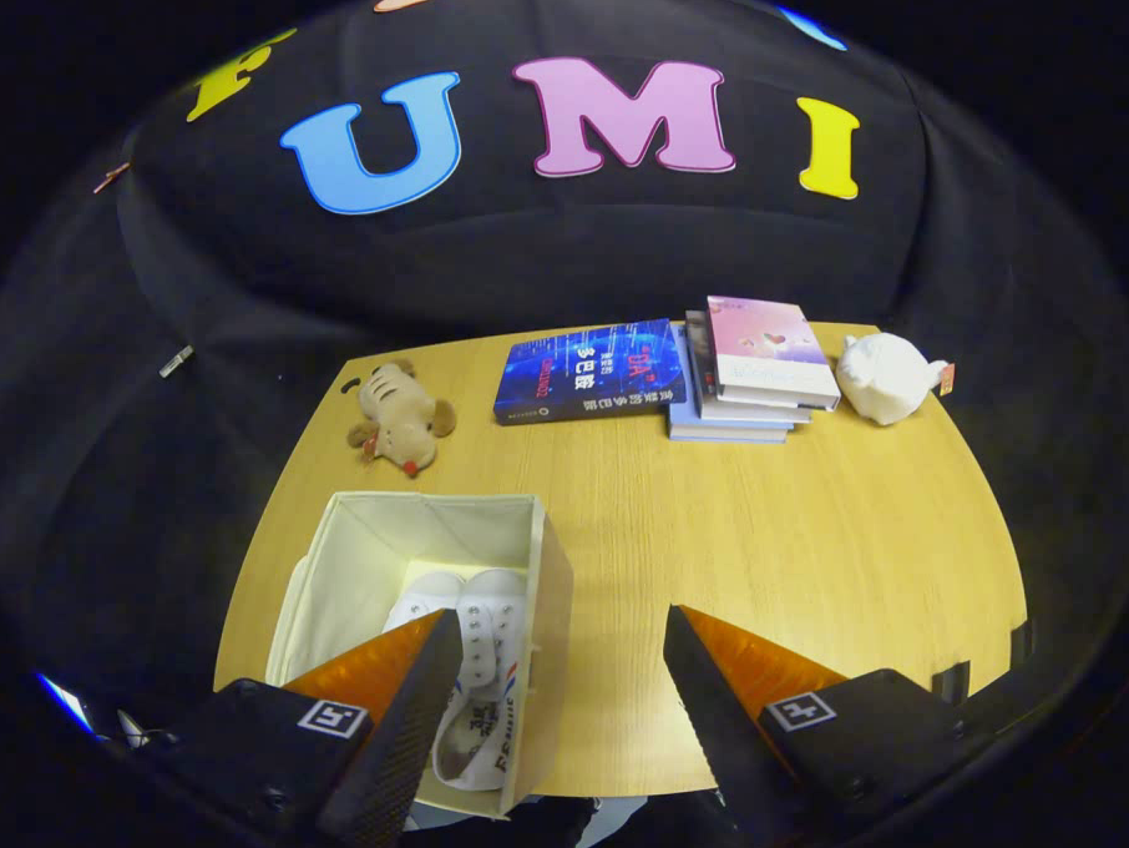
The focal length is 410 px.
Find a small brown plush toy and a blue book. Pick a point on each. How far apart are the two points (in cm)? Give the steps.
Small brown plush toy: at (401, 418), depth ≈ 55.4 cm
Blue book: at (588, 371), depth ≈ 56.4 cm
Offset across the image ≈ 27.9 cm
Depth offset = 56.4 - 55.4 = 1.0 cm
Distance = √(offset across the image² + depth offset²) = √(27.9² + 1.0²) = 27.9 cm
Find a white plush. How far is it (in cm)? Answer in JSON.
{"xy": [885, 375], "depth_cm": 42.3}
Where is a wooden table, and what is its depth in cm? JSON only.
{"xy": [816, 530], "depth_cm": 40.3}
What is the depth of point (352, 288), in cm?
72.6
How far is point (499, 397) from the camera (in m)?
0.575
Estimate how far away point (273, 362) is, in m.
0.853
